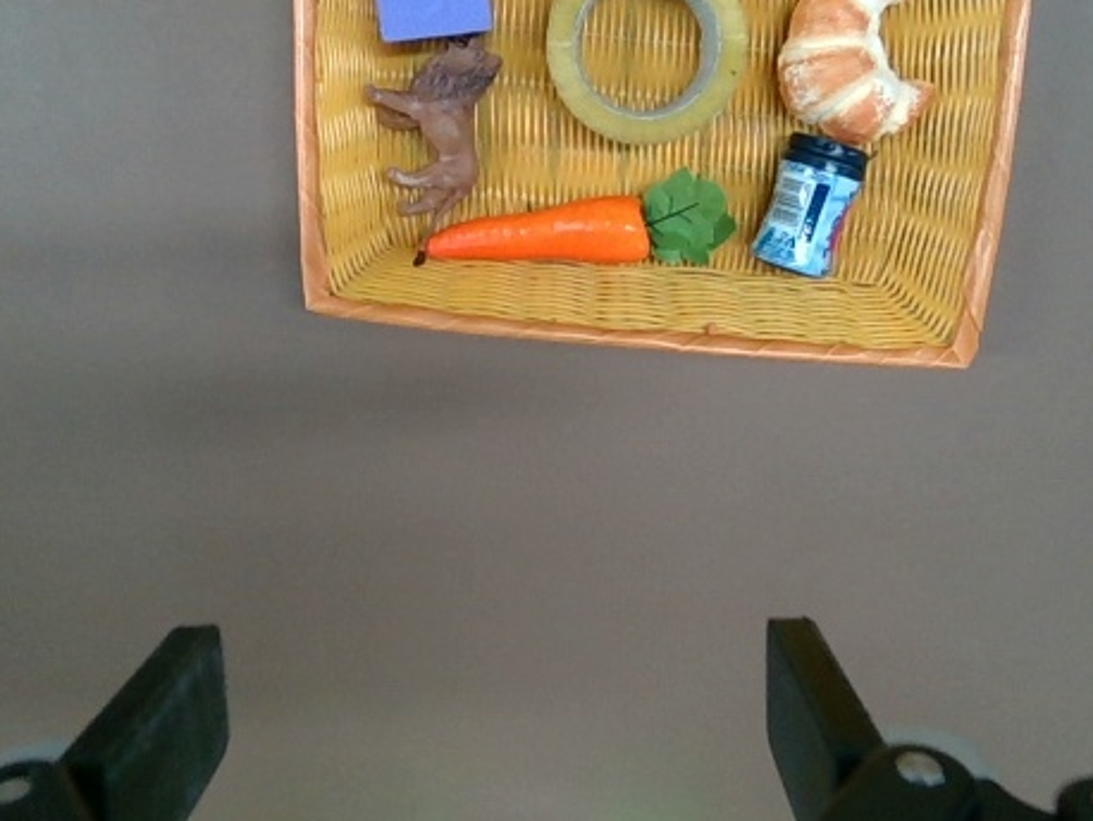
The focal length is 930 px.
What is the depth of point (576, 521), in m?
0.617
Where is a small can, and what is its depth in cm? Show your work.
Position in the image: (822, 170)
Edge pixels: (789, 267), (832, 141)
Span in the image = sqrt((832 - 789)^2 + (267 - 141)^2) = 133 px
True span ≈ 7.7 cm
Depth = focal length * true span / span in the image = 930 * 7.7 / 133 = 53.8 cm
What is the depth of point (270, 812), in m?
0.665
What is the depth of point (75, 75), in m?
0.567
